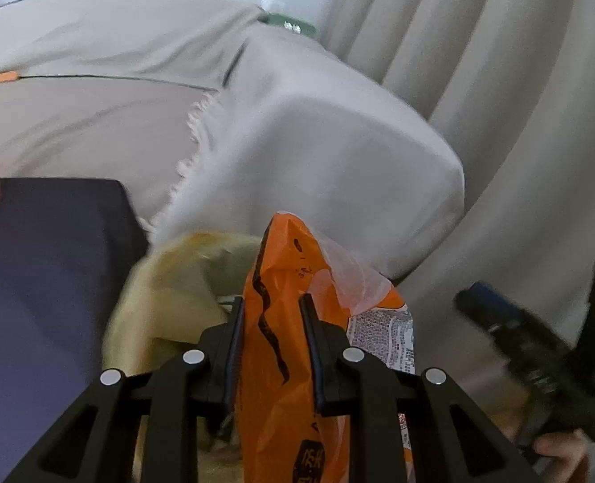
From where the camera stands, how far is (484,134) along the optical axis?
1.004 ft

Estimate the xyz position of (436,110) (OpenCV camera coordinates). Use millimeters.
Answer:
(219, -199, 348)

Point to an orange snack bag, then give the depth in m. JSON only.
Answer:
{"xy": [288, 356], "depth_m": 0.086}

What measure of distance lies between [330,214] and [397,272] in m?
0.200

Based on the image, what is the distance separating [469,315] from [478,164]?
0.271 meters

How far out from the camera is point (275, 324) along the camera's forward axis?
0.314 ft

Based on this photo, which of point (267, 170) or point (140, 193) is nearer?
point (267, 170)

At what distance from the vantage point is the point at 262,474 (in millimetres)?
69

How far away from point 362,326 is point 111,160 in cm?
38.4

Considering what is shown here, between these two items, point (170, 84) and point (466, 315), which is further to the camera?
point (170, 84)

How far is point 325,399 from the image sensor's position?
0.062 metres

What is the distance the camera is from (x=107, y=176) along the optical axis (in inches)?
11.66

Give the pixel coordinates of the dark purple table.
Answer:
[30,276]

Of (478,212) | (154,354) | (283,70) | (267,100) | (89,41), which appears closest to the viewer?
(154,354)

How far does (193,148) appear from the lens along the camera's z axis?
0.413 m

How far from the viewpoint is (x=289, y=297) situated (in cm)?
10.3

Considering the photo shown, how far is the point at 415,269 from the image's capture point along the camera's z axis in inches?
15.42

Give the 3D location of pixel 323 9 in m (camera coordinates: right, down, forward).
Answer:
(0.123, -0.860, 0.742)

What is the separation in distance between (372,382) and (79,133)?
0.501m
